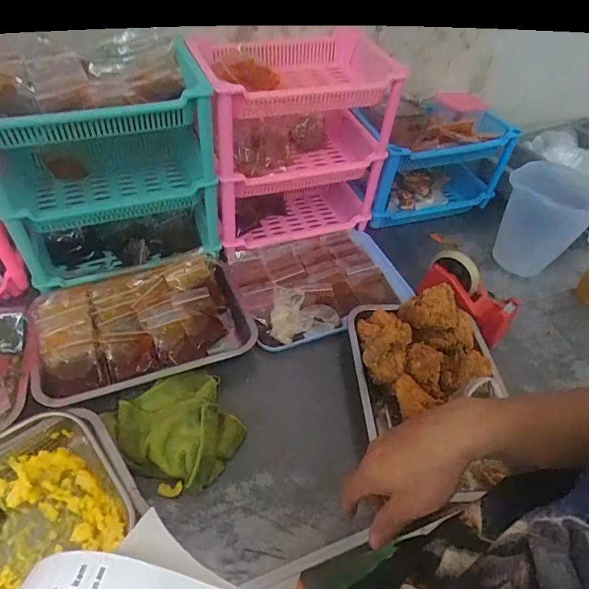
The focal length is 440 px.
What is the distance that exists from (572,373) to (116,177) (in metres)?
0.825

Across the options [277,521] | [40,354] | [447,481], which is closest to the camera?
[447,481]

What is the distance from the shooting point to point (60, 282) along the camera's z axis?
692mm

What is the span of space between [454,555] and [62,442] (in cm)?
46.7

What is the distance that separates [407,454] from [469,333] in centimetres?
32.7

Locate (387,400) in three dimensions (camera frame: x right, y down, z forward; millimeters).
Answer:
(133, 151, 629)

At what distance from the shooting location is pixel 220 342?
699mm

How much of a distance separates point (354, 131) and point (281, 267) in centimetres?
27.0

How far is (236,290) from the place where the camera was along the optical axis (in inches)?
29.17

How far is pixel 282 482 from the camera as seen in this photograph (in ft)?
1.864

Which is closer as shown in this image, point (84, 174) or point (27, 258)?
point (27, 258)

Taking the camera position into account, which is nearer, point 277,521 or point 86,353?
point 277,521

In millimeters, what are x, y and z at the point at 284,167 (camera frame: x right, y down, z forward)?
(-18, -225, 775)

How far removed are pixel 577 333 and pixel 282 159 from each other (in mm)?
608

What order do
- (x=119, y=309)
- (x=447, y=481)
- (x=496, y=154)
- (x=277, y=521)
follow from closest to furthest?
(x=447, y=481), (x=277, y=521), (x=119, y=309), (x=496, y=154)

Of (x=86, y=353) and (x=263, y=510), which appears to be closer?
(x=263, y=510)

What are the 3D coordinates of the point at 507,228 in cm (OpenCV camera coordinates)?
(40.3, -12.5, 83.1)

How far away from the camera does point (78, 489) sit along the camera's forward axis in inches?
20.67

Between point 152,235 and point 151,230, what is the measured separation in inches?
0.46

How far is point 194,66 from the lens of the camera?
616mm

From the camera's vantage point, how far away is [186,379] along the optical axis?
647mm

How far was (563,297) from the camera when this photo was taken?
0.849m

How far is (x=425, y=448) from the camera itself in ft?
1.223
